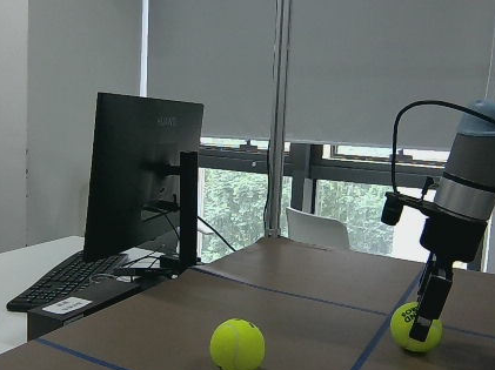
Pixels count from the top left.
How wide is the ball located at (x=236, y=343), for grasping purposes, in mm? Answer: approximately 68 mm
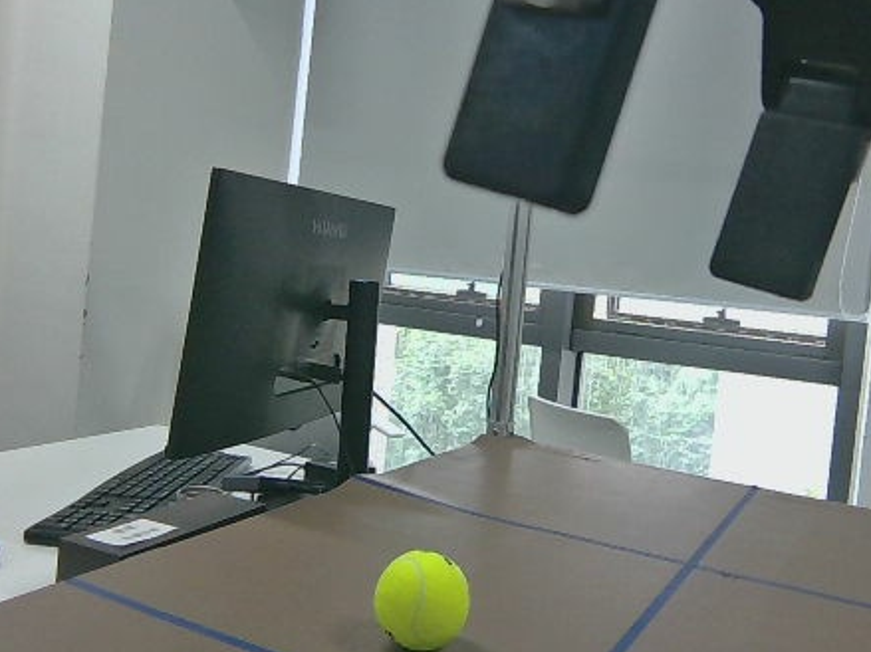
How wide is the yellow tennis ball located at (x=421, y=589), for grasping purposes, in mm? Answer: approximately 67 mm
